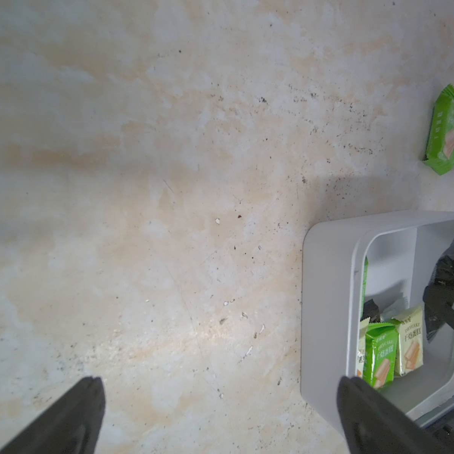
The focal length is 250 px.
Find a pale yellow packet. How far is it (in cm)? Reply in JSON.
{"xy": [407, 322], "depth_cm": 27.5}
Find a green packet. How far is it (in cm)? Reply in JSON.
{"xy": [450, 106], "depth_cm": 28.1}
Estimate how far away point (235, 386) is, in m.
0.227
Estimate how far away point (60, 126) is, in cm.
14.4
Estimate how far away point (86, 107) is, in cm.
14.8
